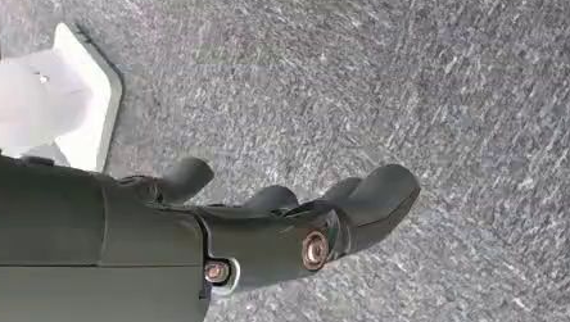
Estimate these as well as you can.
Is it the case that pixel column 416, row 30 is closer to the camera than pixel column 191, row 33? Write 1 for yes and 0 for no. 1
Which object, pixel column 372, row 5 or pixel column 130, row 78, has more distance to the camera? pixel column 130, row 78
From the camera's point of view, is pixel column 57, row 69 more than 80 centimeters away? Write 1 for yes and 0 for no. 1
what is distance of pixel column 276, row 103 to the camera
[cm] approximately 86.9 centimeters
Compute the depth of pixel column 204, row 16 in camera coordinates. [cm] approximately 94.3 centimeters
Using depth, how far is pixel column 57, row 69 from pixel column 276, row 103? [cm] approximately 68.2 centimeters
